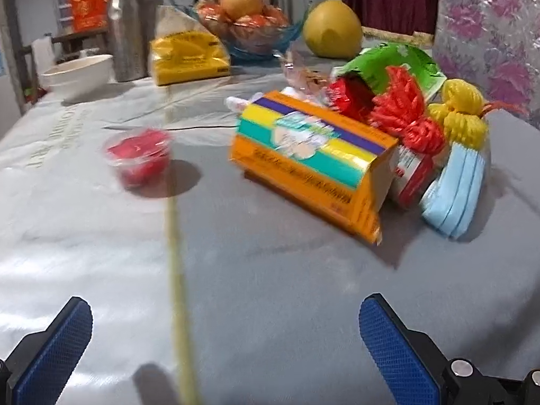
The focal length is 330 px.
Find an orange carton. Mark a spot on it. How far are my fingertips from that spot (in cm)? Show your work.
Where the fingertips would meet: pixel (226, 292), depth ≈ 13.1 cm
Orange carton: pixel (311, 159), depth ≈ 18.1 cm
Ahead = object depth − fingertip depth = 18.1 − 13.1 = 5.0 cm
Right of the fingertips ≈ 4.8 cm
Down from the fingertips ≈ -6.2 cm
Straight-line distance = √(ahead² + right² + down²) = √(5.0² + 4.8² + (-6.2)²) = 9.3 cm
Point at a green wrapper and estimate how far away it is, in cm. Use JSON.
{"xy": [390, 59], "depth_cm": 23.2}
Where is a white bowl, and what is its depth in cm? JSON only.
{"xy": [75, 74], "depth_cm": 41.3}
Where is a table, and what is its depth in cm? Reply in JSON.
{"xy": [279, 318], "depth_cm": 14.5}
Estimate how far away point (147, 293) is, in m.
0.160
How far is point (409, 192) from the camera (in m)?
0.194
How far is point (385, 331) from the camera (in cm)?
8.9
